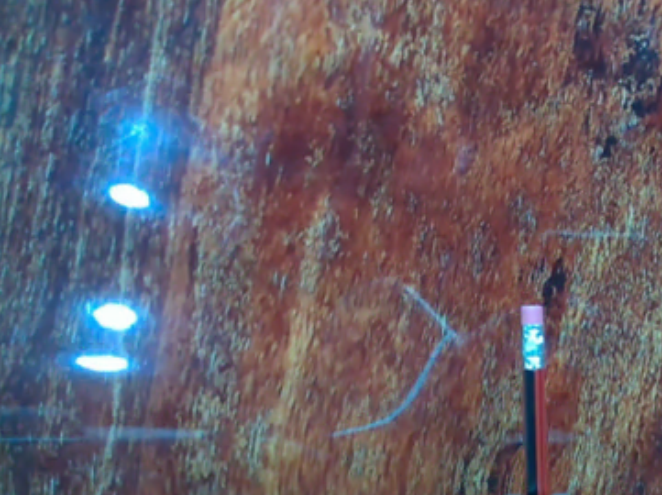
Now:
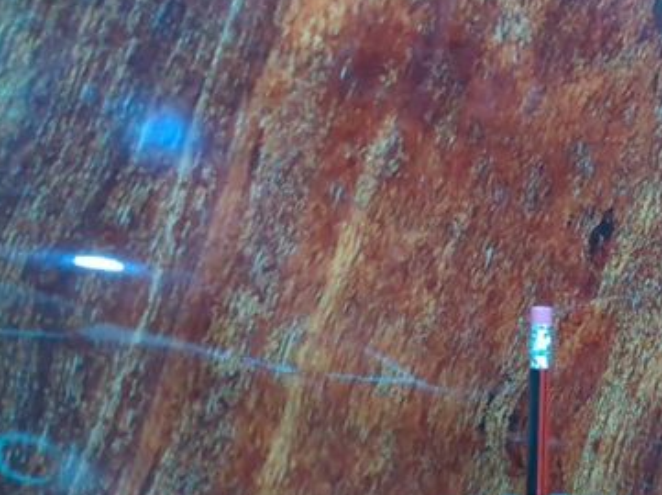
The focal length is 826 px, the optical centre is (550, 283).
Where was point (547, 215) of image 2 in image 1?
[496, 274]
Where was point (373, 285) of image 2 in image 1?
[332, 368]
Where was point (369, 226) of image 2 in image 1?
[319, 310]
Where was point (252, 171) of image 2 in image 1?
[192, 272]
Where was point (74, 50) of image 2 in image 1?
out of view
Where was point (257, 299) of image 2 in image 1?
[218, 400]
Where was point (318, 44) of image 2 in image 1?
[237, 134]
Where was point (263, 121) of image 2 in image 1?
[195, 220]
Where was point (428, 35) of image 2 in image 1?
[348, 109]
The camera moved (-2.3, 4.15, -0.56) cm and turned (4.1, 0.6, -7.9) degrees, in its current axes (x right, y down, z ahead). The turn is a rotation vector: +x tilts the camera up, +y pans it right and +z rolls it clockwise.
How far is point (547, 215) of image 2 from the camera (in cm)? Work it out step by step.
Match in image 1: (496, 274)
Lens distortion: small
Without the rotation = (496, 274) rotated by (-4.1, -0.6, 7.9) degrees = (485, 325)
Disparity in y = 325 - 215 = 110 px
Pixels from centre = 325 - 283 = 42 px
Depth = (focal length * move down - pixels from centre * move ahead) / disparity = (826 * 4.15 - 42 * (-0.56)) / 110 = (3427.9 - (-23.52)) / 110 = 3451.42 / 110 = 31.4 cm
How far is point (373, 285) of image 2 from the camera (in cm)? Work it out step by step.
Match in image 1: (332, 368)
Lens distortion: small
Without the rotation = (332, 368) rotated by (-4.1, -0.6, 7.9) degrees = (307, 397)
Disparity in y = 397 - 285 = 112 px
Pixels from centre = 397 - 283 = 114 px
Depth = (focal length * move down - pixels from centre * move ahead) / disparity = (826 * 4.15 - 114 * (-0.56)) / 112 = (3427.9 - (-63.84)) / 112 = 3491.74 / 112 = 31.2 cm
